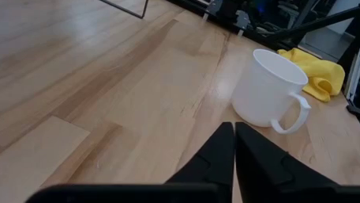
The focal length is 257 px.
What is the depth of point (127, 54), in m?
0.410
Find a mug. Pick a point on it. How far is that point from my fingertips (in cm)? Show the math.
Where the fingertips would meet: pixel (236, 136), depth ≈ 11.0 cm
Mug: pixel (269, 93), depth ≈ 34.1 cm
Ahead = object depth − fingertip depth = 34.1 − 11.0 = 23.1 cm
Right of the fingertips ≈ 6.6 cm
Down from the fingertips ≈ -1.7 cm
Total distance = √(ahead² + right² + down²) = √(23.1² + 6.6² + (-1.7)²) = 24.1 cm
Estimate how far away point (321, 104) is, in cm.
56.1
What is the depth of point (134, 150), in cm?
26.5
